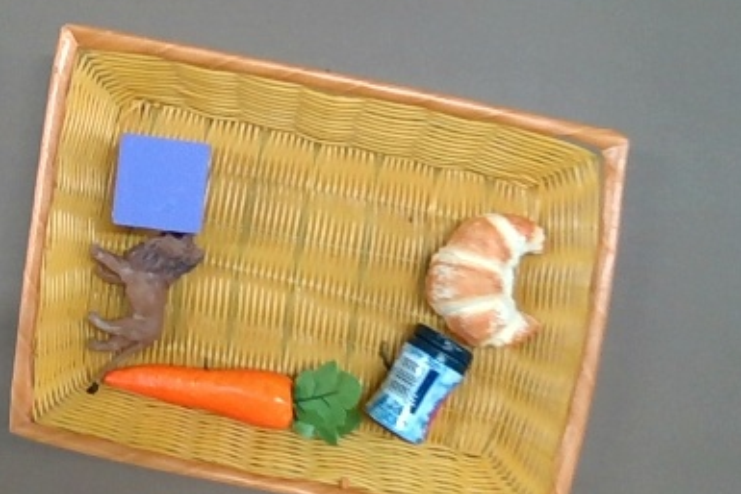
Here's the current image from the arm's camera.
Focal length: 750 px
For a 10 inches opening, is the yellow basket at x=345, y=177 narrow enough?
Nope
